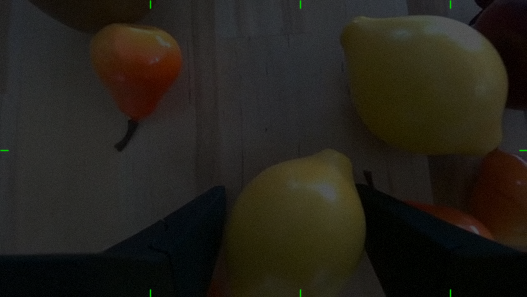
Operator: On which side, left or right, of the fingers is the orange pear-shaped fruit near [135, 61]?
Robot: left
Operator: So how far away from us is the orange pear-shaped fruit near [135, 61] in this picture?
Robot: around 88 millimetres
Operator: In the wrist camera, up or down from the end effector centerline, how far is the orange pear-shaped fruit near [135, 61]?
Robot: 52 millimetres up
